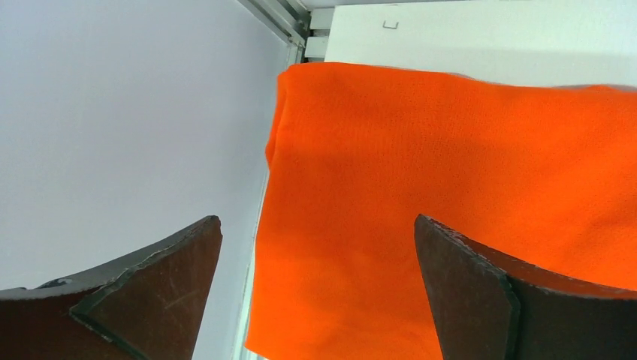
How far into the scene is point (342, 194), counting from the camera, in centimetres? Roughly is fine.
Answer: 27 cm
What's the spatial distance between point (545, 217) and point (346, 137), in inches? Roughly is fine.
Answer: 6 in
